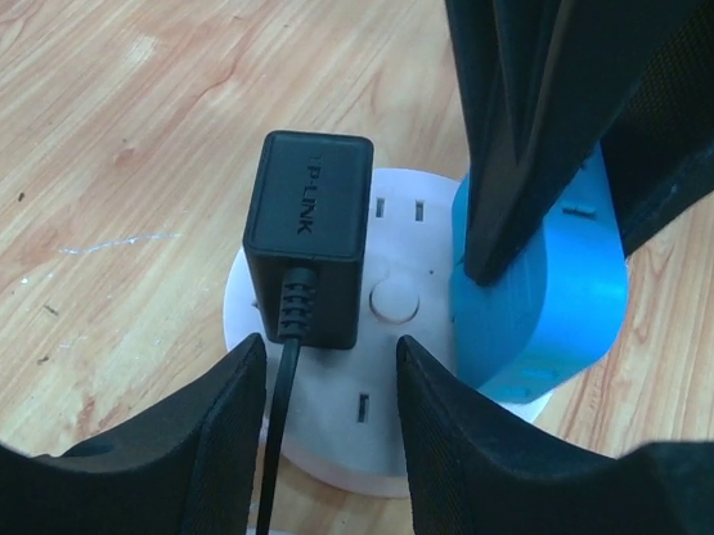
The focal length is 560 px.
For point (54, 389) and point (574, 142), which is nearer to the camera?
point (574, 142)

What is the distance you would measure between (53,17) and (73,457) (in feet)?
0.90

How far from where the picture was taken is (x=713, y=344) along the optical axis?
0.632ft

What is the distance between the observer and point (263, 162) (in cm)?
12.7

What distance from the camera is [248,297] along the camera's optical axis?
0.18 meters

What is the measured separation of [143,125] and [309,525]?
173 mm

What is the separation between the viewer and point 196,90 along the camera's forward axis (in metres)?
0.24

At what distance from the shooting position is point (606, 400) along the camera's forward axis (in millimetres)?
181

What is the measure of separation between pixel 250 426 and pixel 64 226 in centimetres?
13.8

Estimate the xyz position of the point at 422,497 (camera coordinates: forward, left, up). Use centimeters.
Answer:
(9.7, -1.1, -4.0)

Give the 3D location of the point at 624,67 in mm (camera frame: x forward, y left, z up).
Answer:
(79, -37, 28)

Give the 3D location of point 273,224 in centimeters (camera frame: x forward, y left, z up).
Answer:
(12.0, 1.8, 0.9)

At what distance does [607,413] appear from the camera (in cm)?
17.9

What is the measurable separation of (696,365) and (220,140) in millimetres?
196

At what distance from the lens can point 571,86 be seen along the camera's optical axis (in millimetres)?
83

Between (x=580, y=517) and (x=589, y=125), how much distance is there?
0.07m

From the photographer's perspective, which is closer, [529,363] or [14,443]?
[529,363]

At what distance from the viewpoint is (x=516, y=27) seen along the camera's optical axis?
98mm

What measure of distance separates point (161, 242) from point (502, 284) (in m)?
0.13

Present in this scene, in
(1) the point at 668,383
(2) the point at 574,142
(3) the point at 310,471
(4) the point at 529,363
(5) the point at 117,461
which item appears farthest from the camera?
(1) the point at 668,383

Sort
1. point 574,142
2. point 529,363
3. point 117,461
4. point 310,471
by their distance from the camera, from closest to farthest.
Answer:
point 117,461, point 574,142, point 529,363, point 310,471

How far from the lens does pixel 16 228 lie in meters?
0.20

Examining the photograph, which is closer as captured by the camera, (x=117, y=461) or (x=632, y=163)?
(x=117, y=461)
